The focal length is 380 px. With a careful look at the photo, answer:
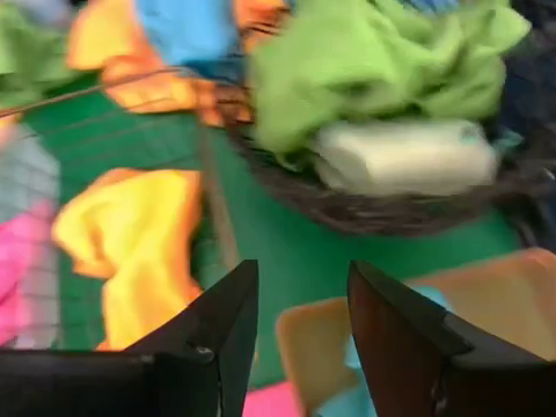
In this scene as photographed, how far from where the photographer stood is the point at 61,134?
474 mm

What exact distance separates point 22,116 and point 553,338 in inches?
26.00

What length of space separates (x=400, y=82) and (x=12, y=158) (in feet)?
1.571

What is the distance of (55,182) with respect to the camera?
0.452m

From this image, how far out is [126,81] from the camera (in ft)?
1.570

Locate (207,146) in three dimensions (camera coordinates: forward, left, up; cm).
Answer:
(45.8, 8.7, 7.6)

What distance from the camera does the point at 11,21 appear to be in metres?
0.417

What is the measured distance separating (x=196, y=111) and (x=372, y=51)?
28.4cm

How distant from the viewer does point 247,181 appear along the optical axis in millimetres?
440

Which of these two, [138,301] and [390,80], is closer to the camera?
[390,80]

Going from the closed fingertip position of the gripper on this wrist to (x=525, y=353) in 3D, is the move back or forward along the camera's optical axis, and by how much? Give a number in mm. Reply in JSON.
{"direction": "back", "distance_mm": 50}

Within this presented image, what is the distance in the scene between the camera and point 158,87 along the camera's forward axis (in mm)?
471

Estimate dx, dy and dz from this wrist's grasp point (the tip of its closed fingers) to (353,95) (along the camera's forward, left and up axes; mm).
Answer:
(141, -45, 95)

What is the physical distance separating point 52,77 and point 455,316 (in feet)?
1.800

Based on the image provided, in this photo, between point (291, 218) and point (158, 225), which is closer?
point (158, 225)

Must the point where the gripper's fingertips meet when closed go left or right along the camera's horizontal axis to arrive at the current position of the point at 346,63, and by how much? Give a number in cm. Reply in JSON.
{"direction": "right", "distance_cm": 3.9}

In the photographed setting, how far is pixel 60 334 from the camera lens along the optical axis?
39.1 cm

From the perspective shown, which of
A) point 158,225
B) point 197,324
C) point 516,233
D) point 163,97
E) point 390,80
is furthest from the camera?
point 163,97

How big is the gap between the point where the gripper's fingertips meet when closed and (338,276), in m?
0.301

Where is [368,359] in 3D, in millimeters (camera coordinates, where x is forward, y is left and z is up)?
(87, -21, -35)

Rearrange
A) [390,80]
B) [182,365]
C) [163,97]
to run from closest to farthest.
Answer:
[182,365], [390,80], [163,97]

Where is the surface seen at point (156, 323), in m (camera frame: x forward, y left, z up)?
(0.364, 0.120, -0.114)

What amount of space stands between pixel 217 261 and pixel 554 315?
1.068 feet

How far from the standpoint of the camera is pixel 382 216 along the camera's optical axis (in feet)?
0.921

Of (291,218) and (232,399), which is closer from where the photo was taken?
(232,399)

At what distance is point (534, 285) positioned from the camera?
1.192 feet

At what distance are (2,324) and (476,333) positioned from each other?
45.0cm
